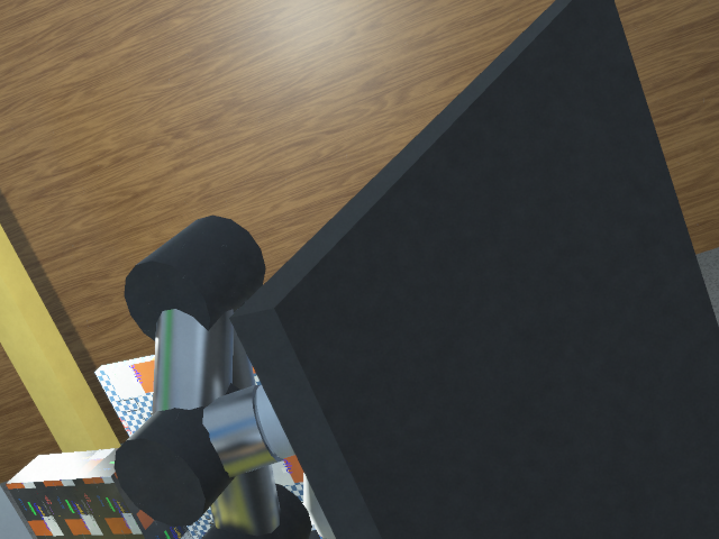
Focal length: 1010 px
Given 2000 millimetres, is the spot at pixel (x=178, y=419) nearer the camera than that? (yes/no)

Yes.

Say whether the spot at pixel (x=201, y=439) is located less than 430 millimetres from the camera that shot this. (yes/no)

No.

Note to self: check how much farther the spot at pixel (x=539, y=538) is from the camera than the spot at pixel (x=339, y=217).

73 millimetres.

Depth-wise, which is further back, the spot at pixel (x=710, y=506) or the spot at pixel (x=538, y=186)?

The spot at pixel (x=710, y=506).

